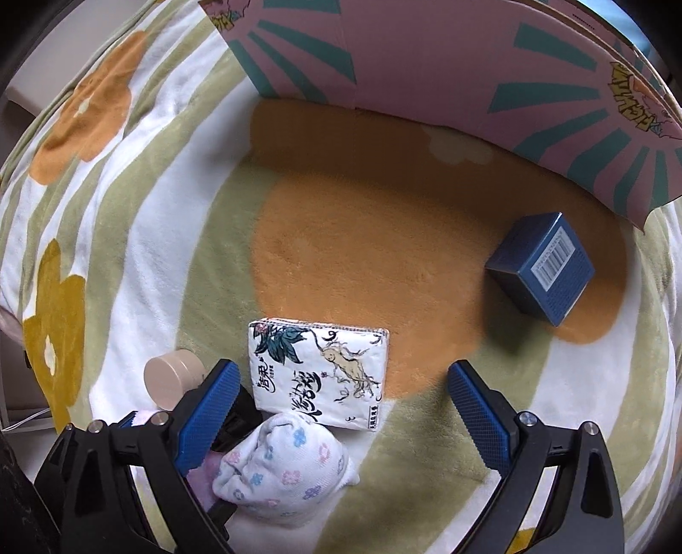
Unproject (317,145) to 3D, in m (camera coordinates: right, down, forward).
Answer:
(-0.013, -0.075, 0.122)

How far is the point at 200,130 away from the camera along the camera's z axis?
0.134m

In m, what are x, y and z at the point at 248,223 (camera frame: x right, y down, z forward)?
(-0.046, -0.033, 0.121)

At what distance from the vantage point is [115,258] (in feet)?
0.412

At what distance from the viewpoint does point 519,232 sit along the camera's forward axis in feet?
0.325

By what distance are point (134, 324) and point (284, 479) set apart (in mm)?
123

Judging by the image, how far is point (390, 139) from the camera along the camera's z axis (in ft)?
0.391

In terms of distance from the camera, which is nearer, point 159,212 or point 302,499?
point 302,499

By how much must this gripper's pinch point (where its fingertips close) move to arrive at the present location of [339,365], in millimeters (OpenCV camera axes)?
(-2, -9, -36)

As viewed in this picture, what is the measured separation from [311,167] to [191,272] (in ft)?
0.269

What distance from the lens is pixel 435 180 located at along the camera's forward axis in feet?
0.378

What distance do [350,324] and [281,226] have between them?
0.182ft

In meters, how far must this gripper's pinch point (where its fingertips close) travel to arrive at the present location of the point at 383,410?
0.031

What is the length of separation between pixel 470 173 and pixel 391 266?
0.066m

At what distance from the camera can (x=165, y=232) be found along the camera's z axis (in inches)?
4.89

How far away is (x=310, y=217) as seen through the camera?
11.9 centimetres

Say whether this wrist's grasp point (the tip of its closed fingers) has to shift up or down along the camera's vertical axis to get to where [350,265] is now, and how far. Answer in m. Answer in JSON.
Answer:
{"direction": "up", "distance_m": 0.047}

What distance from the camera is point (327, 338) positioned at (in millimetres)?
93

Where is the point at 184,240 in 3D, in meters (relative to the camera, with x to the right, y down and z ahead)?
(-0.085, -0.027, 0.123)

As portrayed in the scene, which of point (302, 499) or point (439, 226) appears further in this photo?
point (439, 226)

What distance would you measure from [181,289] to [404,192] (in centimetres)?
12.4

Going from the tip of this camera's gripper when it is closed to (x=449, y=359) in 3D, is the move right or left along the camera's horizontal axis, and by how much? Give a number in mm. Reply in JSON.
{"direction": "right", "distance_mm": 48}

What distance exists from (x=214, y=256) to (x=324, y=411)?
0.090m

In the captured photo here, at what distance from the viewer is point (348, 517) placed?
106 mm

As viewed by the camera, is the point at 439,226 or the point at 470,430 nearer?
the point at 470,430
